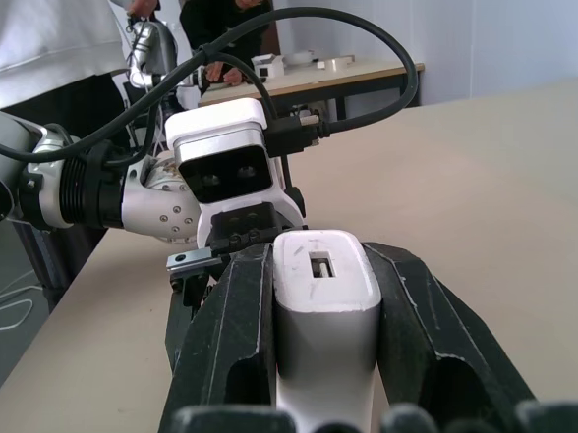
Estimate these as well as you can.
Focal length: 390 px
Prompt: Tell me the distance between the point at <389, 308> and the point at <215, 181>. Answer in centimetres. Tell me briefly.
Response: Looks like 13.8 cm.

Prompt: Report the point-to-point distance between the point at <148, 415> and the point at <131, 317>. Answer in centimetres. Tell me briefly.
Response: Estimated: 9.9 cm.

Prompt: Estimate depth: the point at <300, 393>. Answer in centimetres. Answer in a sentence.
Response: I'd estimate 8.3 cm.

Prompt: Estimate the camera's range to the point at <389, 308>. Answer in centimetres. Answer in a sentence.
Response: It's 7.4 cm away.

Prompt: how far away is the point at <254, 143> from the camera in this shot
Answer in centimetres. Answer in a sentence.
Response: Its depth is about 18.1 cm.

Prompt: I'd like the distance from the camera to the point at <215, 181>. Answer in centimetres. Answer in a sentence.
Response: That's 19.5 cm.

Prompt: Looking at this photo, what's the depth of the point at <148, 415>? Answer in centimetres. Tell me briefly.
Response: 19.3 cm.

